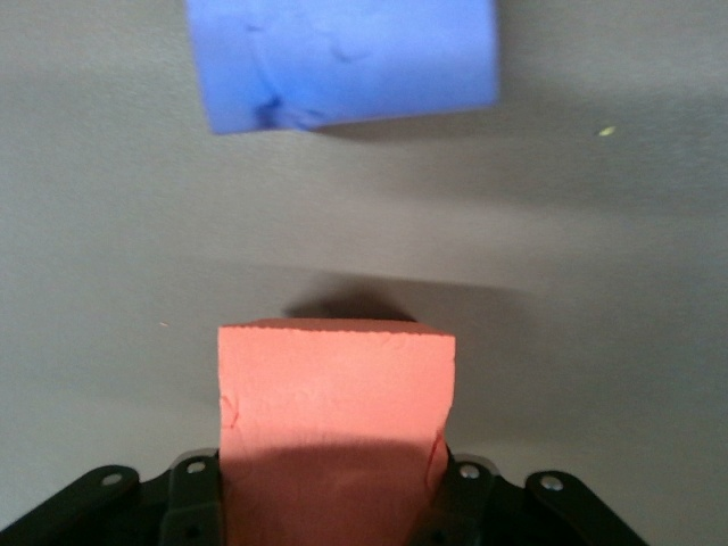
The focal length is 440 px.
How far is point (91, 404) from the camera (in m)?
0.216
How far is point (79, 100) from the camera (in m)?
0.163
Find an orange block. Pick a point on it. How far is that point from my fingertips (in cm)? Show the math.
Where the fingertips would meet: at (339, 444), depth ≈ 16.4 cm
Orange block: at (334, 406), depth ≈ 11.1 cm
Ahead = object depth - fingertip depth = 11.1 - 16.4 = -5.3 cm
Right of the fingertips ≈ 0.2 cm
Down from the fingertips ≈ -3.0 cm
Distance = √(ahead² + right² + down²) = √((-5.3)² + 0.2² + (-3.0)²) = 6.1 cm
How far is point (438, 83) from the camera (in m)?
0.088
